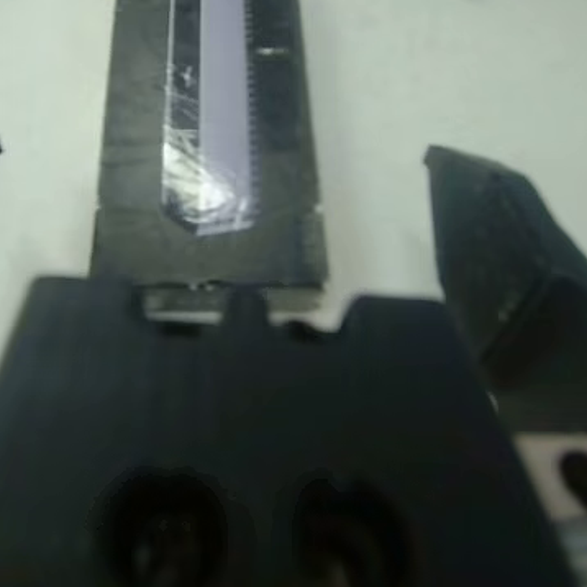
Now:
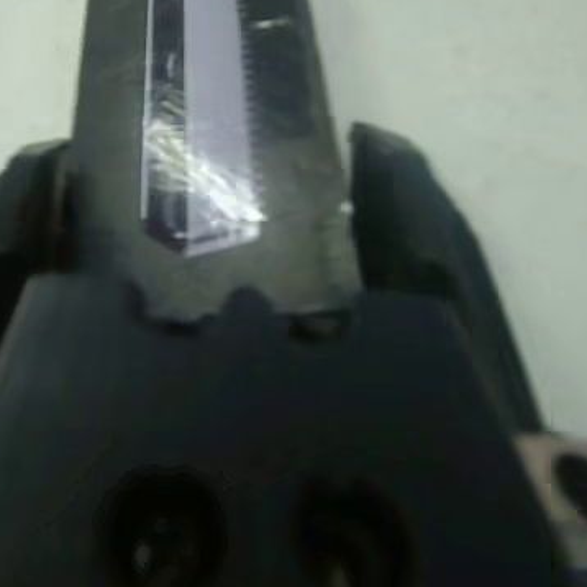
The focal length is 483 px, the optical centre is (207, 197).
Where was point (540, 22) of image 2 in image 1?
[479, 60]
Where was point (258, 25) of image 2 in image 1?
[261, 51]
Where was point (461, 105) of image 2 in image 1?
[415, 123]
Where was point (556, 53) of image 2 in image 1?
[489, 87]
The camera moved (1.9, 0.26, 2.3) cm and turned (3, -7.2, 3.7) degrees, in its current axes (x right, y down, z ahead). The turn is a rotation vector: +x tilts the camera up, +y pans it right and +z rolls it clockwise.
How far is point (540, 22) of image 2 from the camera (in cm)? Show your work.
In image 1: (479, 60)
Lens distortion: small
Corrected for the turn = (479, 60) rotated by (-3, 7.2, -3.7) degrees = (551, 56)
Parallax in y = 56 - 22 = 34 px
Pixels from centre = 56 - 197 = -141 px
Depth = (focal length * move down - pixels from centre * move ahead) / parallax = (483 * 0.26 - (-141) * 2.3) / 34 = (125.58 - (-324.3)) / 34 = 449.88 / 34 = 13.2 cm
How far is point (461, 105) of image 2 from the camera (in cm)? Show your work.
In image 1: (415, 123)
Lens distortion: small
Corrected for the turn = (415, 123) rotated by (-3, 7.2, -3.7) degrees = (485, 129)
Parallax in x = 485 - 461 = 24 px
Pixels from centre = 485 - 207 = 278 px
Depth = (focal length * move right - pixels from centre * move ahead) / parallax = (483 * 1.9 - 278 * 2.3) / 24 = (917.7 - 639.4) / 24 = 278.3 / 24 = 11.6 cm
